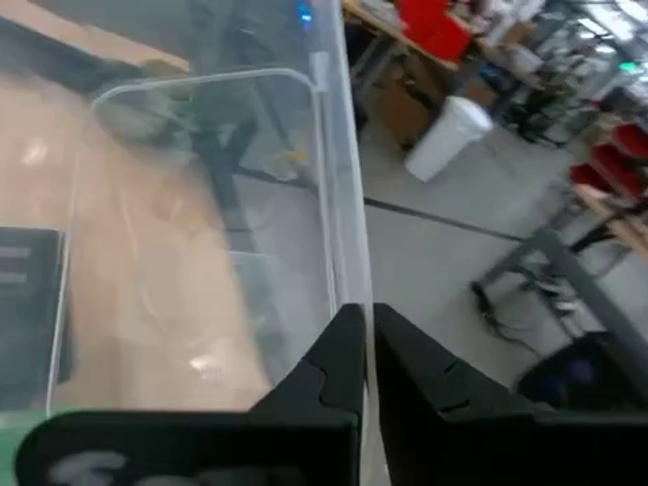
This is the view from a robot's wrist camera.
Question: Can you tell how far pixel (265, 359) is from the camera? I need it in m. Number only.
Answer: 0.37

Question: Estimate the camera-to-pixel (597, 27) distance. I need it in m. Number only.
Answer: 4.47

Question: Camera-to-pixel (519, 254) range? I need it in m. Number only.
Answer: 2.45

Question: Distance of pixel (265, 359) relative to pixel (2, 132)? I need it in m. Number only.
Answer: 0.32

